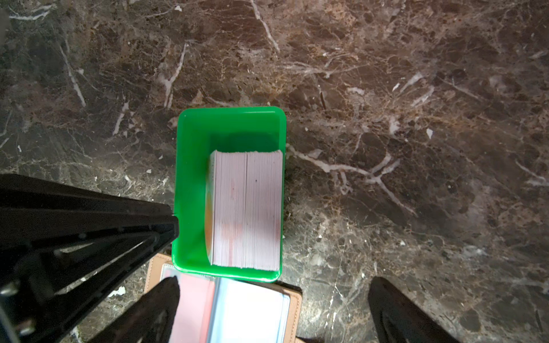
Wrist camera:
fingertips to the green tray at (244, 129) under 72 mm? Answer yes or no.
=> No.
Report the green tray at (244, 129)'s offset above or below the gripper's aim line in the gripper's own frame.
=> 43 mm up.
